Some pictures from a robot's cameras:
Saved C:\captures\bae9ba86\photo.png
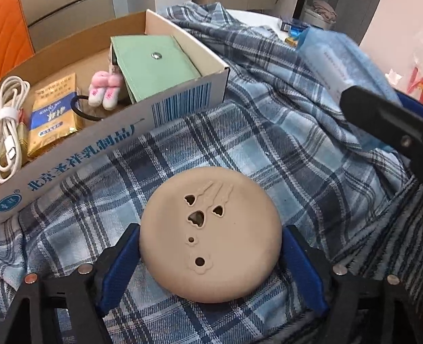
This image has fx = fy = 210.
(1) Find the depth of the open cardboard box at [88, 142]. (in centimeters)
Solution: 11.6 cm.
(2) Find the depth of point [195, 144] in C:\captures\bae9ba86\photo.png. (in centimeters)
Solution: 15.2 cm.
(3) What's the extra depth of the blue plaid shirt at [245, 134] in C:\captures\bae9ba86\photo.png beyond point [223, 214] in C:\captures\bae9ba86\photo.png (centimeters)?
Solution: 5.0 cm.
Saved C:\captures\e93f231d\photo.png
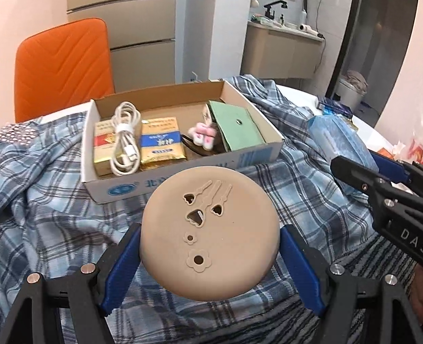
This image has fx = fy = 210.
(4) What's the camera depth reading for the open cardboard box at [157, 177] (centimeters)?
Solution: 20.8 cm.
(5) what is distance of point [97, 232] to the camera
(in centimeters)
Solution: 16.0 cm.
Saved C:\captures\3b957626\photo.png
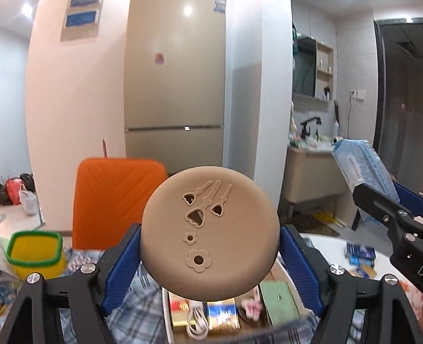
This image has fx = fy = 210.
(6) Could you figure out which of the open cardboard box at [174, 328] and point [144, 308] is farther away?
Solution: Point [144, 308].
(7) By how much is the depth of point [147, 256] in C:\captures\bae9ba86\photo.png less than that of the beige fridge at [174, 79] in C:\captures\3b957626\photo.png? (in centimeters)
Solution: 83.4 cm.
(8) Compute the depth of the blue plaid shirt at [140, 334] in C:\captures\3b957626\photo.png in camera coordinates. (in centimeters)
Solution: 25.7 cm.
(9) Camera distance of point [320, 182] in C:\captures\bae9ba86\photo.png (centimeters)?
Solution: 13.7 cm.
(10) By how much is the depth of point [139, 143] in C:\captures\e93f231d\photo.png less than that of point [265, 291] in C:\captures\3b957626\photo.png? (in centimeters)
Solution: 7.0 cm.
